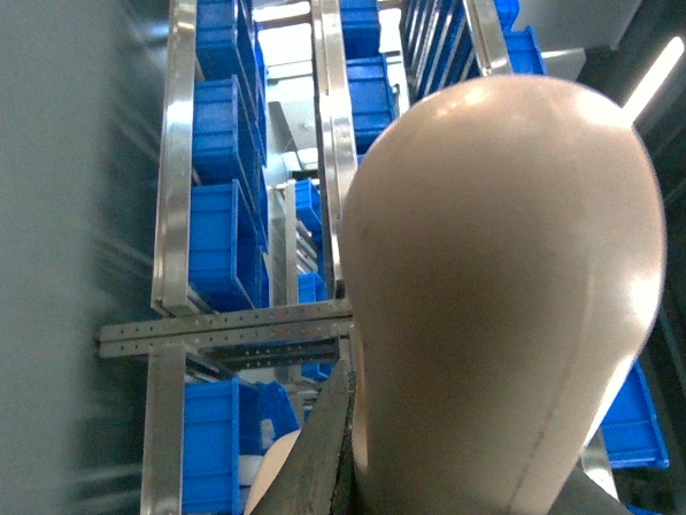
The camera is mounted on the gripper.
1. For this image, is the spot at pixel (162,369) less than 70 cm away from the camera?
No
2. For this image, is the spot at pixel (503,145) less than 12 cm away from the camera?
Yes
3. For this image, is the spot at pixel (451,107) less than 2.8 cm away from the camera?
No
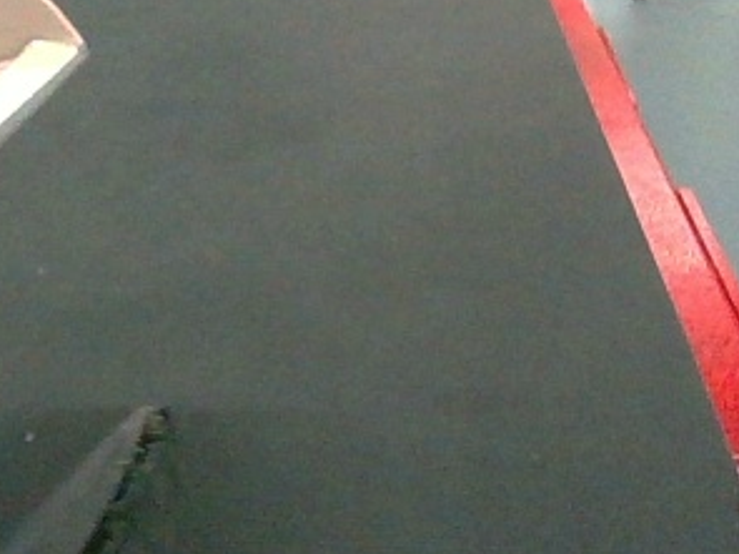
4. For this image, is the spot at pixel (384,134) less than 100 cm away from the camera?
Yes
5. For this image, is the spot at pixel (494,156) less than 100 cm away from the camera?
Yes
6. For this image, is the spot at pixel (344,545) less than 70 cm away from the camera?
Yes
